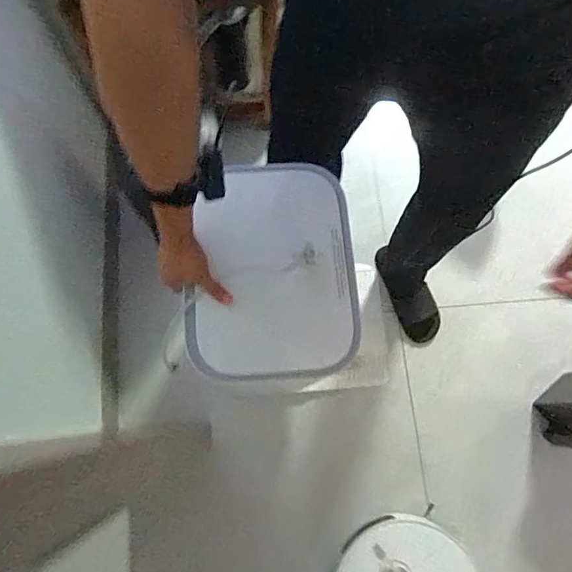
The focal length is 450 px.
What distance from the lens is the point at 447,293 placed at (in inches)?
50.55

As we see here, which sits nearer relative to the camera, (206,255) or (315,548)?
(206,255)

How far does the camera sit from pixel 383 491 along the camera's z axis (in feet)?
3.837

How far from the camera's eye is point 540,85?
0.586m

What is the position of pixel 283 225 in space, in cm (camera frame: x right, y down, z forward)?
(-0.4, -9.1, 67.8)

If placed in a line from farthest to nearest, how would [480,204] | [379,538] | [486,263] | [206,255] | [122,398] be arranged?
1. [486,263]
2. [122,398]
3. [379,538]
4. [480,204]
5. [206,255]

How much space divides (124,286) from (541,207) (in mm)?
1186

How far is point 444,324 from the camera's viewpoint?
1252mm

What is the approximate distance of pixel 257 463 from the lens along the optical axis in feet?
3.872

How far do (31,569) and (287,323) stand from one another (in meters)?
0.770

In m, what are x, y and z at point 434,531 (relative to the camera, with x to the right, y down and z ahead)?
(0.340, 0.565, 1.053)

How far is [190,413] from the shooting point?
1209 millimetres

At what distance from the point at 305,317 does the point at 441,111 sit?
1.213 ft

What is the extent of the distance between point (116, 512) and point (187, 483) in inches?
6.79

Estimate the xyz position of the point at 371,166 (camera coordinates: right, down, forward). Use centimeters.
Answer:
(26.3, -37.1, 138.7)

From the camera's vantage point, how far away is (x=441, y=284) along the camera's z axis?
1286mm

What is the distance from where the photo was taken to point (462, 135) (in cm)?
68.1

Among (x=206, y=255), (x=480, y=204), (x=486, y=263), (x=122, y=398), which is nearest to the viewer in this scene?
(x=206, y=255)

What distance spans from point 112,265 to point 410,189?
0.889 meters

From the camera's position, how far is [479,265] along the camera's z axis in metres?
1.291

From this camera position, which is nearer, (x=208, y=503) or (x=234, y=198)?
(x=234, y=198)

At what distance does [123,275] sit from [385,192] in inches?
31.89

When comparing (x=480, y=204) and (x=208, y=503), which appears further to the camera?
(x=208, y=503)
